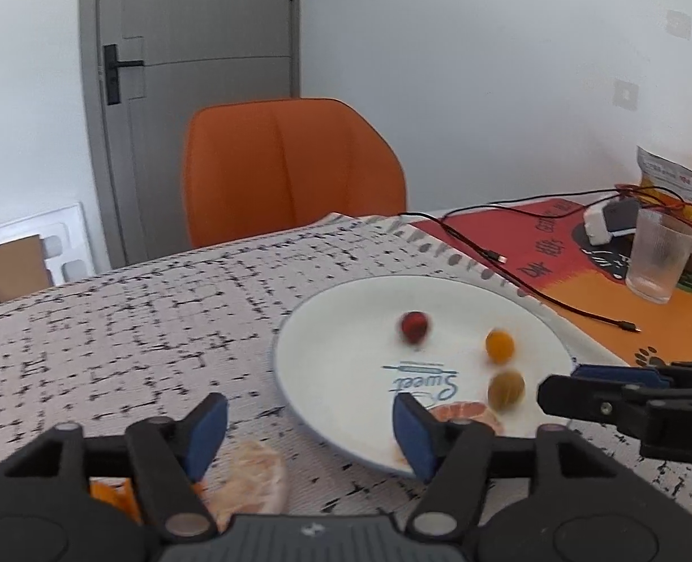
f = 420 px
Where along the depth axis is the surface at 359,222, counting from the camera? 22.5 in
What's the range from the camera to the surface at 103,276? 16.7 in
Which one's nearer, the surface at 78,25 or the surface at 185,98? the surface at 78,25
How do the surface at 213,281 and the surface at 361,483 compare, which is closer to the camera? the surface at 361,483
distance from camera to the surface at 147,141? 55.7 in
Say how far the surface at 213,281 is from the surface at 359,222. 9.3 in
